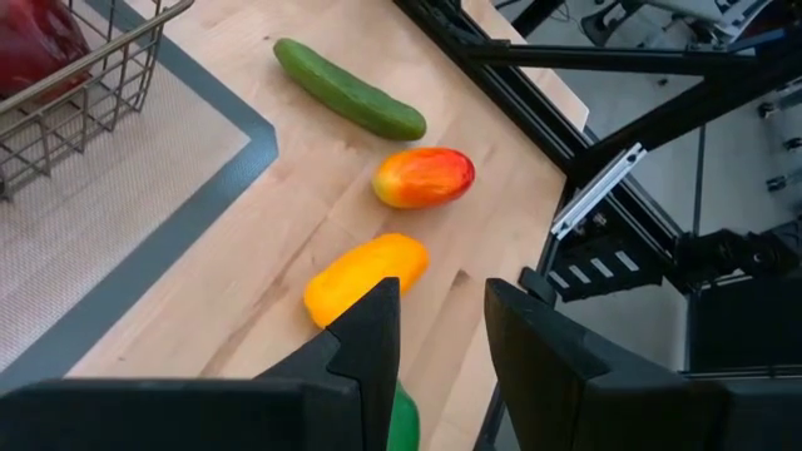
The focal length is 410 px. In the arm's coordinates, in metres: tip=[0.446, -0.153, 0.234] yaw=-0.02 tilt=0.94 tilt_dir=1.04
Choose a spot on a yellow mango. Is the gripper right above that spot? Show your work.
Yellow mango: at (364, 276)
Spot straight below the gripper: (239, 370)
Offset right in the picture ≈ 0.069 m
Offset up in the picture ≈ 0.068 m
Picture right, in the arm's axes = (cos(yaw), sin(yaw)) = (cos(-0.02), sin(-0.02)) = (1.000, -0.020)
Picture up, in the arm's axes = (-sin(yaw), cos(yaw)) = (0.020, 1.000)
Move = offset right * picture right + offset up * picture up = 0.069 * (1.000, -0.020) + 0.068 * (0.020, 1.000) = (0.070, 0.067) m
New position = tip + move = (0.446, -0.153) + (0.070, 0.067) = (0.516, -0.086) m
Length of the move = sqrt(0.070^2 + 0.067^2) = 0.097 m
Lined up (within 0.02 m)? 0.097 >= 0.02, so no
